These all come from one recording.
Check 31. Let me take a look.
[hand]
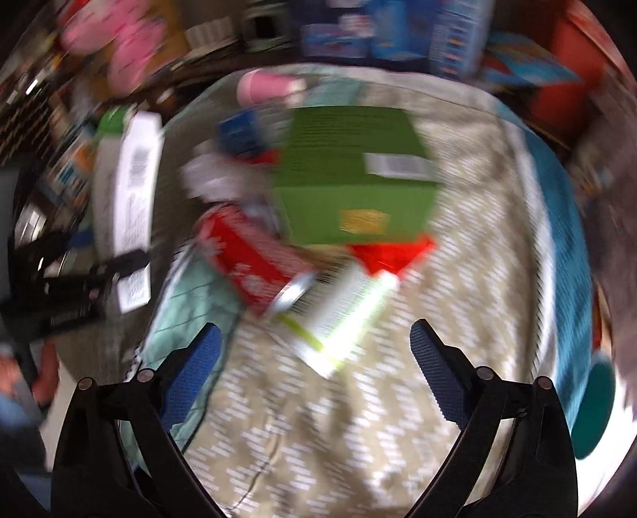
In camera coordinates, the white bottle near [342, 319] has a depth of 15.0 cm.
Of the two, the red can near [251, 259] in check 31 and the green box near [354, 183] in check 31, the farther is the red can.
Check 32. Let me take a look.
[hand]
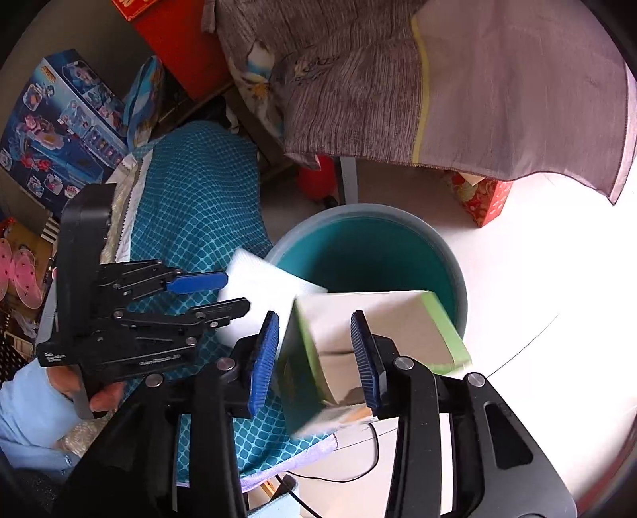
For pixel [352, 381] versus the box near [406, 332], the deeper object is the box near [406, 332].
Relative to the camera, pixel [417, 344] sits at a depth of 13.3 cm.
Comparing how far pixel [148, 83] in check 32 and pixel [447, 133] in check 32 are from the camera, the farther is pixel [148, 83] in check 32.
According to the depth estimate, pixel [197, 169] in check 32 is 36.6 cm from the camera.
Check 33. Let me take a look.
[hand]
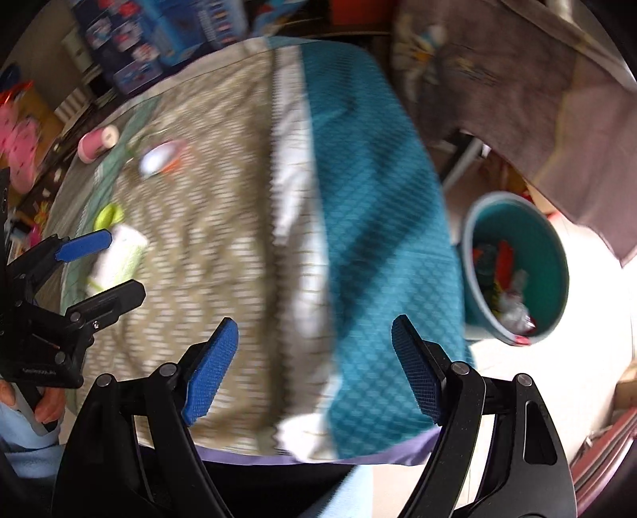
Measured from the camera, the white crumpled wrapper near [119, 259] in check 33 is 21.3 cm away.
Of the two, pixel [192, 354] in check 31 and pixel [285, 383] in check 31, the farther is pixel [285, 383] in check 31.
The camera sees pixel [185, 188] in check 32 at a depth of 33.8 cm.
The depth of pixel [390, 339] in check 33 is 19.8 cm.
